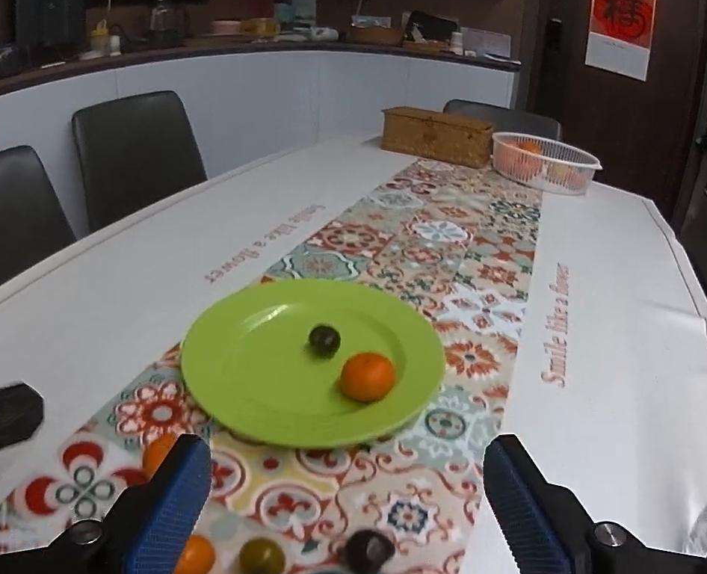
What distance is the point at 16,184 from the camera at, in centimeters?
about 75.4 cm
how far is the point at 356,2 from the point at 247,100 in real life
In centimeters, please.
about 97.6 cm
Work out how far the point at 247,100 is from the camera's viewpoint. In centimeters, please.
about 157.8 cm
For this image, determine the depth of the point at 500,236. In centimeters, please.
about 67.1 cm
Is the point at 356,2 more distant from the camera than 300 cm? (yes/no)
no
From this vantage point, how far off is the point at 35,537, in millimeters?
about 215 mm
